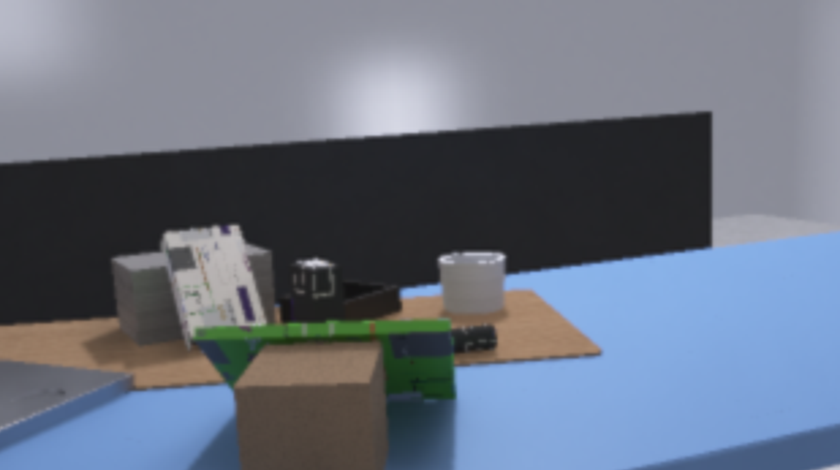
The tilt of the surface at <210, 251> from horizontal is 55°.
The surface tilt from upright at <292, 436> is 0°.
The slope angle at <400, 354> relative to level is 37°.
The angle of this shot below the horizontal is 8°.
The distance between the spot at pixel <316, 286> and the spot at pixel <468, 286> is 165 mm.
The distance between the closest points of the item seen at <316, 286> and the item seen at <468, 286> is 127 mm.
